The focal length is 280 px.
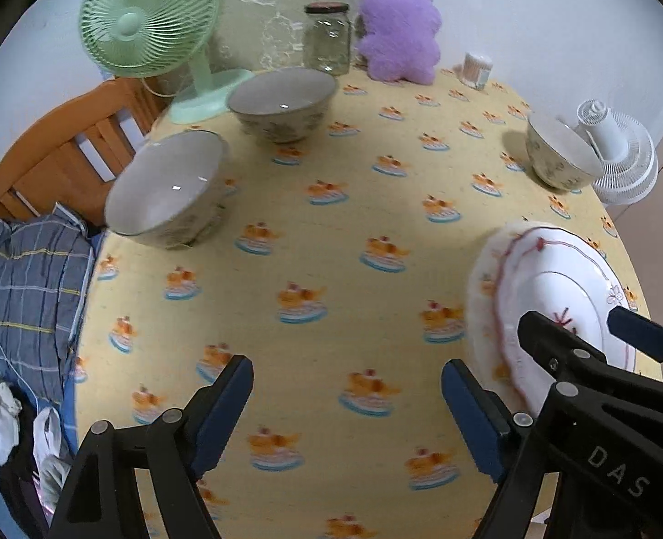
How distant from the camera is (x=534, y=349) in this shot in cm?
9.6

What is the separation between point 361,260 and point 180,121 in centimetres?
38.3

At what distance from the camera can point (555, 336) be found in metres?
0.087

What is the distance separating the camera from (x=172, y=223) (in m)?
0.183

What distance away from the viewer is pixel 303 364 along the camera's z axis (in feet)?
0.659

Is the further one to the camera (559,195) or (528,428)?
(559,195)

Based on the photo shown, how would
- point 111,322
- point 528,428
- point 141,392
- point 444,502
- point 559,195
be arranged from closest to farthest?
1. point 528,428
2. point 444,502
3. point 141,392
4. point 111,322
5. point 559,195

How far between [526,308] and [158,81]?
0.722 m

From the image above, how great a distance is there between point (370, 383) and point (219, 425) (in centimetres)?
13.8

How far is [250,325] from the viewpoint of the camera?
0.216 m

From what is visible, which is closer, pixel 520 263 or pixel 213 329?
pixel 520 263

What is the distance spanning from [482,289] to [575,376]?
0.121 m

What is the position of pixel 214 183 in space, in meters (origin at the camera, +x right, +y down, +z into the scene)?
(-0.091, -0.068, 0.199)

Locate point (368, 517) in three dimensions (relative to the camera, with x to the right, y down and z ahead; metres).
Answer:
(0.024, 0.177, 0.142)

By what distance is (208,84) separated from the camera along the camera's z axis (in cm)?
36.6

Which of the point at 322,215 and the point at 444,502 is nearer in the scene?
the point at 444,502

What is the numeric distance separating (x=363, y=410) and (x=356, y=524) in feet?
0.303

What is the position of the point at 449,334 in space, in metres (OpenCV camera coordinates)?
(0.093, 0.051, 0.206)

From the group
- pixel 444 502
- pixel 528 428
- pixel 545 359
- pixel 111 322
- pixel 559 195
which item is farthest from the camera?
pixel 559 195

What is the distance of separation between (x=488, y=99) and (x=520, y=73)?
8.57 inches

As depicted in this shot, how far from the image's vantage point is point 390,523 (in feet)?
0.454

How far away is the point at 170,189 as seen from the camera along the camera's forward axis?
9.78 inches

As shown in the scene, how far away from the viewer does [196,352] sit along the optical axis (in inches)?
8.08
